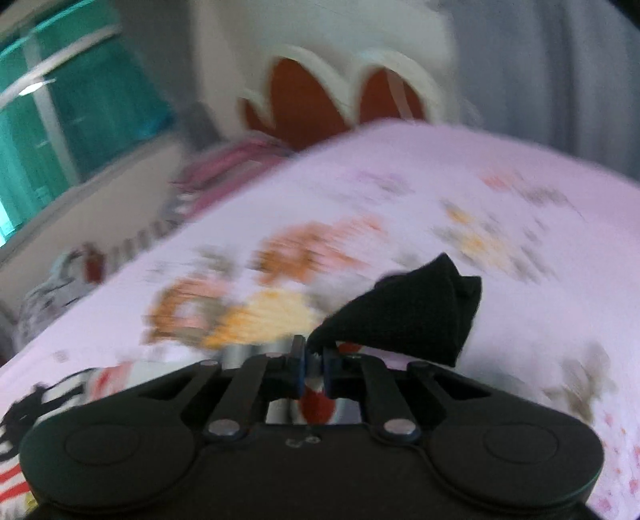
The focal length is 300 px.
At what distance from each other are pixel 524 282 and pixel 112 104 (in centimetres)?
210.7

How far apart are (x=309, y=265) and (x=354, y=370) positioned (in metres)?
0.235

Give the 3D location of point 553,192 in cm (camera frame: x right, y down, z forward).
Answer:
(30.0, -10.1, 27.5)

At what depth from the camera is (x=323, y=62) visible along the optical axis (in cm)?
91.5

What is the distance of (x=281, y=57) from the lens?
3.370 feet

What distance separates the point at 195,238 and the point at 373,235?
0.312 meters

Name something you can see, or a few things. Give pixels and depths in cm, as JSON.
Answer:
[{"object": "scalloped brown headboard", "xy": [320, 100], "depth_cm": 101.9}]

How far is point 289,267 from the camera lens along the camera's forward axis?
0.332 m

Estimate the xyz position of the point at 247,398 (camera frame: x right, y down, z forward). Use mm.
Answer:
(-17, 31, 69)

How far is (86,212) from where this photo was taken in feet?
4.591

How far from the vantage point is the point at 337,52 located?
86.1 centimetres

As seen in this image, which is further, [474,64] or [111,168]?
[111,168]

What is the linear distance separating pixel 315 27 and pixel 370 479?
126.9 centimetres

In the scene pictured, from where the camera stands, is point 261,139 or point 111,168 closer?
point 261,139

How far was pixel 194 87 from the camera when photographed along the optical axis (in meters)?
1.449

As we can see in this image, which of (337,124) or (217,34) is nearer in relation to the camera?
(337,124)

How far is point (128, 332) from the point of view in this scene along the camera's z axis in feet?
1.116

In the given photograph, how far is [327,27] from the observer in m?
0.814
